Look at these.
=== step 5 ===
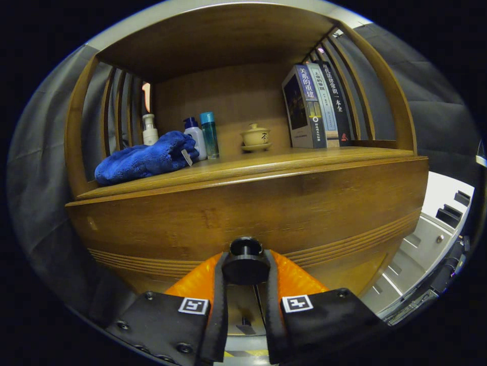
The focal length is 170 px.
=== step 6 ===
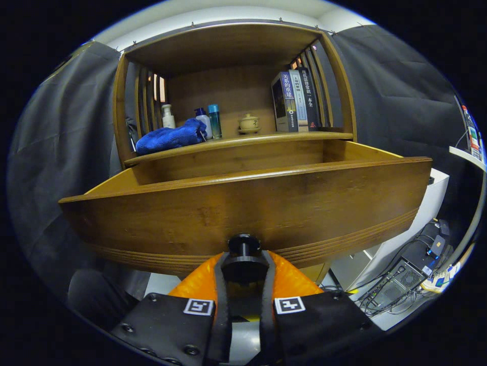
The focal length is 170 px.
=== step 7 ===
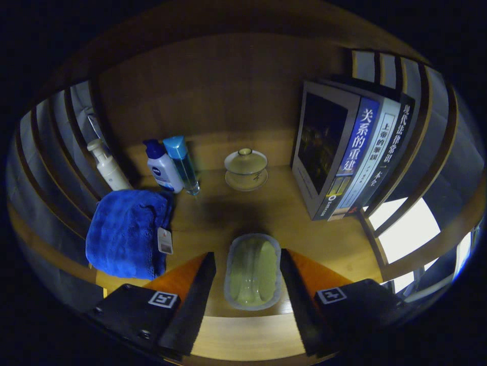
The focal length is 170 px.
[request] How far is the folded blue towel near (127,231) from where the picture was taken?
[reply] 0.201 m
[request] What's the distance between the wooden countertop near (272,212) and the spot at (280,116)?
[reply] 0.228 m
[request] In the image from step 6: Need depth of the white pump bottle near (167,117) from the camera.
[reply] 0.536 m
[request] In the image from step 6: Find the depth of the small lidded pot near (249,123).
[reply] 0.573 m
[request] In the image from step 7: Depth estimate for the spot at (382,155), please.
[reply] 0.165 m
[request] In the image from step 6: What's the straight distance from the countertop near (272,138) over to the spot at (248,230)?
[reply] 0.235 m
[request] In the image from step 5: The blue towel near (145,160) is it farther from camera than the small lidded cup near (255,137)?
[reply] No
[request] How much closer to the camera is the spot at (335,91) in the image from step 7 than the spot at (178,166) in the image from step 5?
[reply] 0.103 m
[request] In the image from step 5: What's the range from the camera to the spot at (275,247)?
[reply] 0.154 m
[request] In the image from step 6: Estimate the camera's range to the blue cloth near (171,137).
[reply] 0.369 m
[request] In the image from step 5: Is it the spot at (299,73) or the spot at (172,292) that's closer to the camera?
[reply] The spot at (172,292)
